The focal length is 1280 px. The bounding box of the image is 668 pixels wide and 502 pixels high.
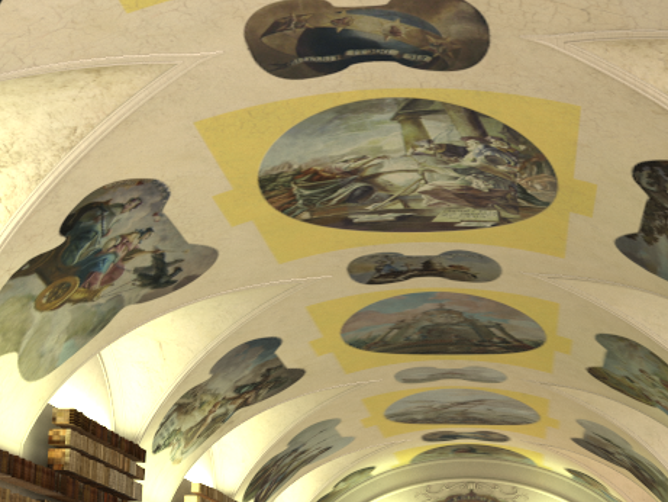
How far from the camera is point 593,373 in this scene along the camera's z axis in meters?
24.9

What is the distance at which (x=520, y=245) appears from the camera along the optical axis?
62.2 ft

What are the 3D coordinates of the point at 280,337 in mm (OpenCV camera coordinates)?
(-965, 1550, 23022)

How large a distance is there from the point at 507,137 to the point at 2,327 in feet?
21.8

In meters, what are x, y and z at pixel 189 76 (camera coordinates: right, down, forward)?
(-1.51, -1.81, 13.53)

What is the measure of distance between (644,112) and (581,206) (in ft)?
10.9

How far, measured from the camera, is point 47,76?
12.9 metres

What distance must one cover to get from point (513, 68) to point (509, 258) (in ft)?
21.4

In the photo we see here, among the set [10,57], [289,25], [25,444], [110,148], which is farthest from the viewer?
[25,444]

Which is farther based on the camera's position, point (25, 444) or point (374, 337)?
point (374, 337)

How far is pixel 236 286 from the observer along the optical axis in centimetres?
1986

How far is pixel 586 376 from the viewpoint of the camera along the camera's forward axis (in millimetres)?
25422

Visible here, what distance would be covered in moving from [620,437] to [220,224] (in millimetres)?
14844

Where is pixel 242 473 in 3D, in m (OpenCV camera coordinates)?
(-2.14, 5.21, 29.75)

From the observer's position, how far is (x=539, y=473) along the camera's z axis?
127 feet

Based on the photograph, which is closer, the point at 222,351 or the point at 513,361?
the point at 222,351

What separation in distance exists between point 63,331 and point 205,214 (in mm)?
2629

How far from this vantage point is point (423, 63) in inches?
538

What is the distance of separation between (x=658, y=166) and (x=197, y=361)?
390 inches

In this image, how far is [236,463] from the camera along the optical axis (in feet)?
97.5

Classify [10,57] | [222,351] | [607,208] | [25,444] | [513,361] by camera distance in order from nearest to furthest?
1. [10,57]
2. [607,208]
3. [25,444]
4. [222,351]
5. [513,361]

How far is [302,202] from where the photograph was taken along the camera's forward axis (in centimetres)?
1744

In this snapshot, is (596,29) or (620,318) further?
(620,318)
